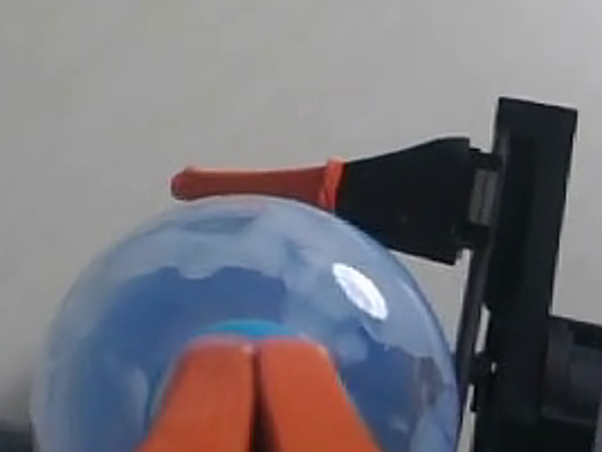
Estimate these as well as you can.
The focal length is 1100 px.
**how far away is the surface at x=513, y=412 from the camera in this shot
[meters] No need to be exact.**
0.23

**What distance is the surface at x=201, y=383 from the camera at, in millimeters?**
105

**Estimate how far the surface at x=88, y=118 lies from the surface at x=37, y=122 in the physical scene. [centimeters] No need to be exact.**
2

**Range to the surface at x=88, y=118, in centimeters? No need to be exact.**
42

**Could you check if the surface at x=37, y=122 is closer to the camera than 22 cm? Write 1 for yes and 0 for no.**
0

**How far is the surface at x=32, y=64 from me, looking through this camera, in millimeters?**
425

